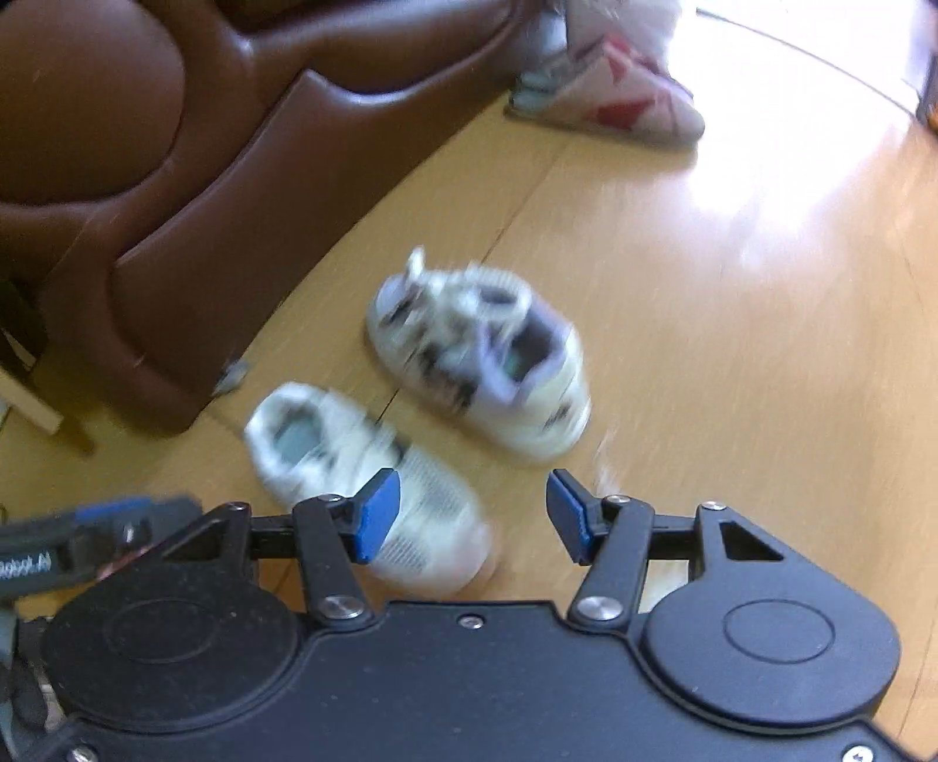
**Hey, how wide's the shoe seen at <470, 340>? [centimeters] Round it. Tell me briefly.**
Around 8cm, I'd say.

